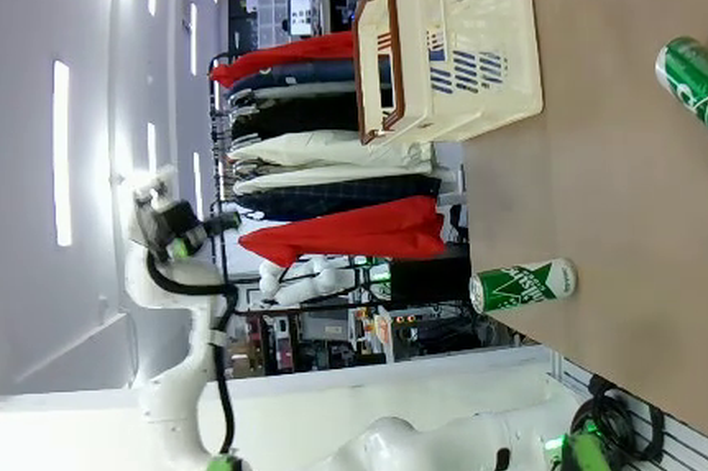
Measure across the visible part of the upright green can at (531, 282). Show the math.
True size ≈ 13.6 cm
Edges: (471, 293), (573, 276)
Size in pixels = √((573 − 471)² + (293 − 276)²) = 103 px
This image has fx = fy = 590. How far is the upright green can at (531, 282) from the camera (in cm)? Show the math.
Distance = focal length × true size / size in pixels = 590 × 13.6 / 103 = 77.9 cm
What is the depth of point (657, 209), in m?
0.562
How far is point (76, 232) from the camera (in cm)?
328.4
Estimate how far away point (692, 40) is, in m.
0.431
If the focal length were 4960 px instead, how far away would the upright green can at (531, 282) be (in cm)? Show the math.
Distance = focal length × true size / size in pixels = 4960 × 13.6 / 103 = 654.9 cm
